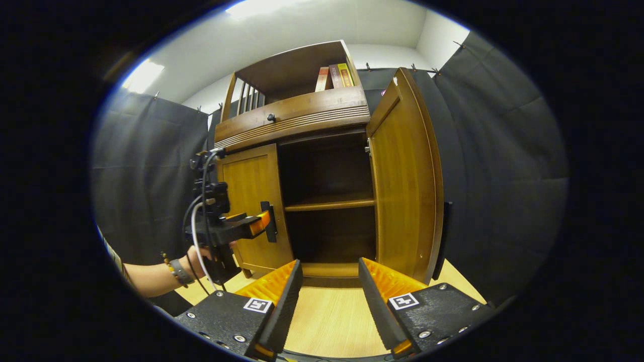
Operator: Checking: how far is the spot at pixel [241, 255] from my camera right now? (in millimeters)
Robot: Approximately 584 mm
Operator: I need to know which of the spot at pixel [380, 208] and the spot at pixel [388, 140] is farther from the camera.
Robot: The spot at pixel [380, 208]
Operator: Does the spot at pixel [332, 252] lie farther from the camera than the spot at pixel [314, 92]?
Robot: Yes
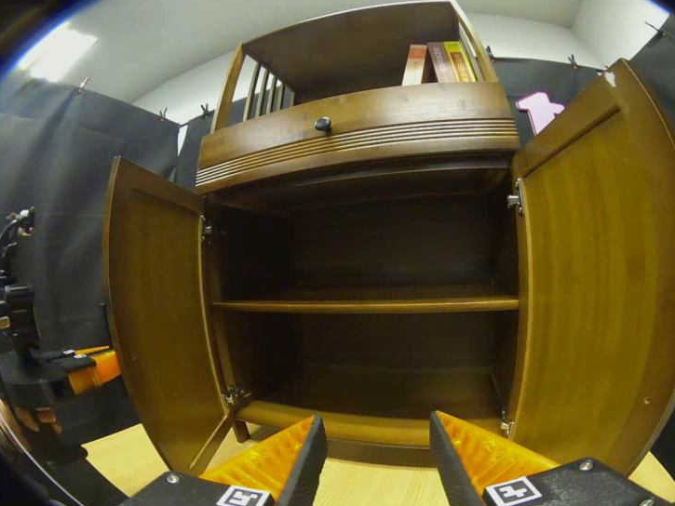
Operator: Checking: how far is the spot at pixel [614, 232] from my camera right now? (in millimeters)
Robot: Approximately 152 mm
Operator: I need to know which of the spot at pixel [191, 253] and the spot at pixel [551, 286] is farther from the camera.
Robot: The spot at pixel [191, 253]
